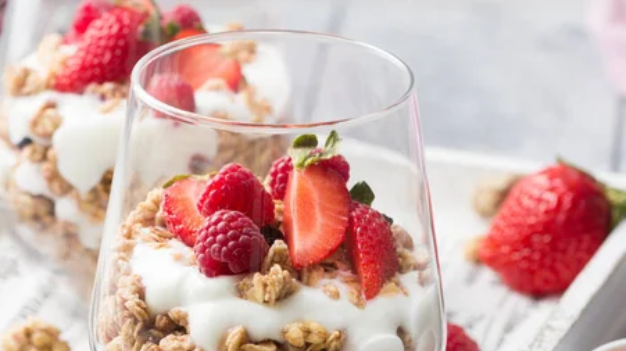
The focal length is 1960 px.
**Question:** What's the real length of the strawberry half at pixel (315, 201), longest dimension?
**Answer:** roughly 30 millimeters

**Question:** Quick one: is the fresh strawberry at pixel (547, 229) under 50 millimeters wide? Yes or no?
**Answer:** yes

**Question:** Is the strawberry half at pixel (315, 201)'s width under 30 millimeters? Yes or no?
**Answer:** yes

